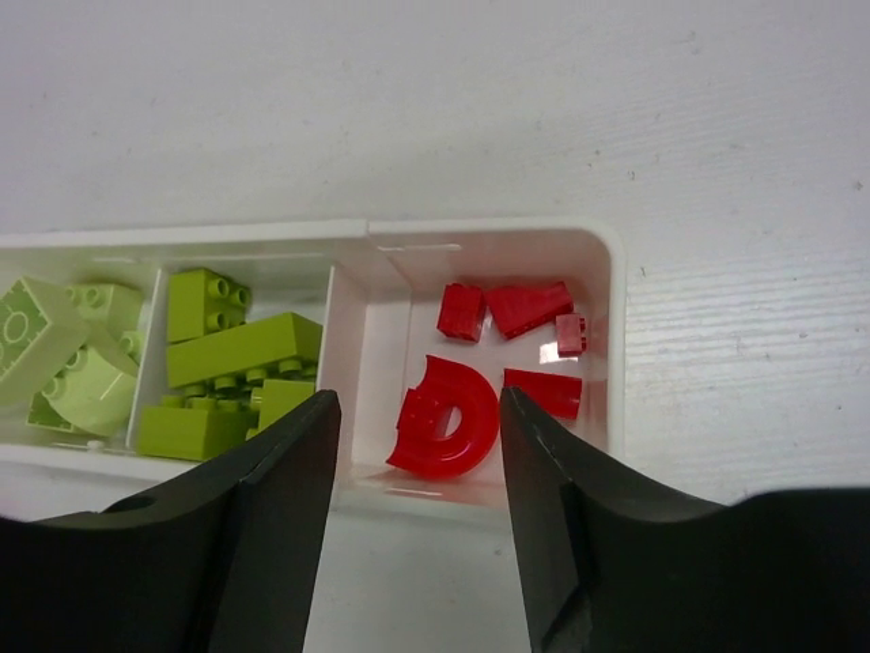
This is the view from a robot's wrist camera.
Toward the tiny red brick near (464, 306) in the image: is the curved red lego near (427, 452) moved up or down?
a) down b) up
Answer: b
Is the gripper located right or left of the tiny red brick near (464, 306) in the camera view?
a) left b) right
Answer: a
